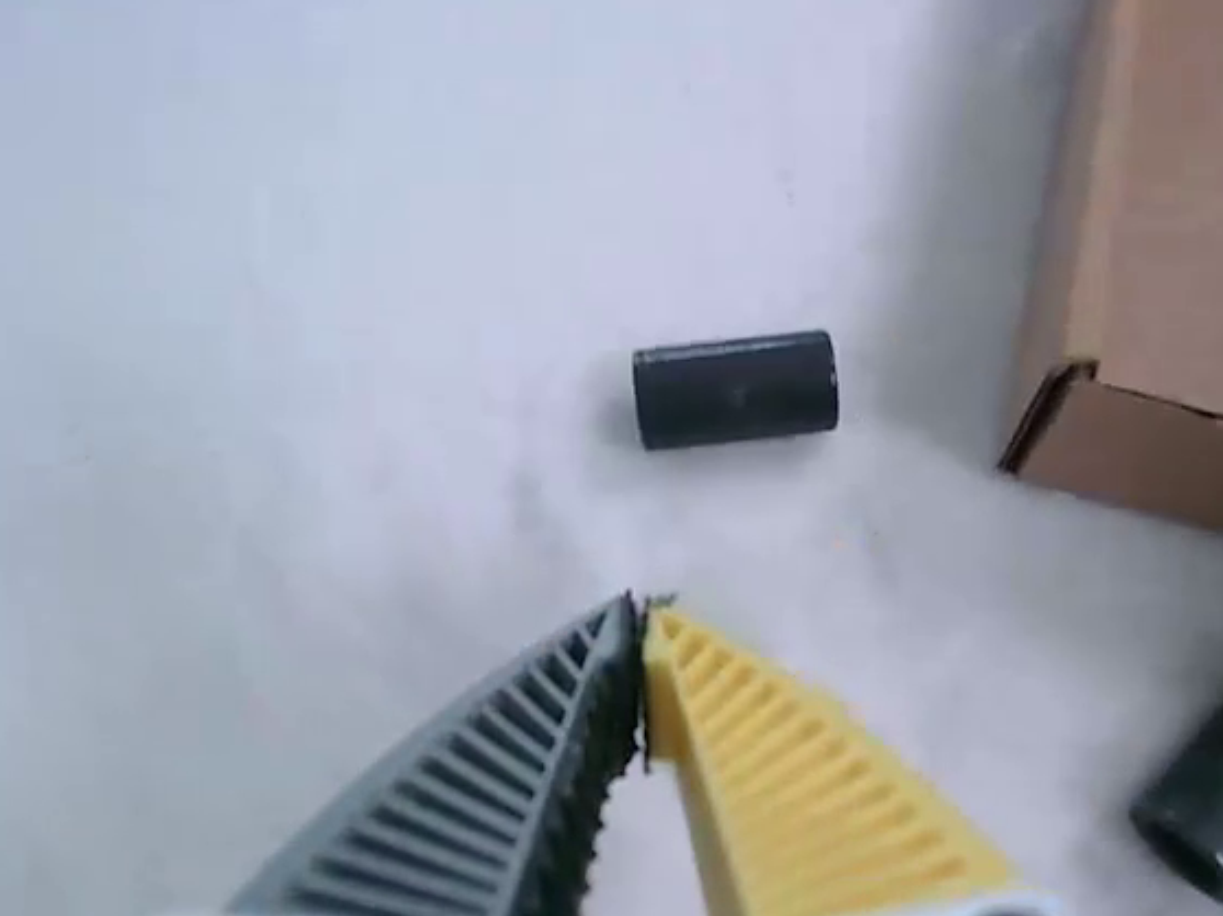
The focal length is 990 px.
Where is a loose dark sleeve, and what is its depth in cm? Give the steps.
Location: (735, 388)
Edge pixels: (636, 401), (835, 380)
Size in the image = √((835 - 636)² + (401 - 380)²) = 200 px
Actual size ≈ 3.5 cm
Depth = focal length · actual size / size in the image = 990 · 3.5 / 200 = 17.3 cm
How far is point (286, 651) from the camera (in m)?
0.178
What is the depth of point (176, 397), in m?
0.200
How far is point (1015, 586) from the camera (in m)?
0.171
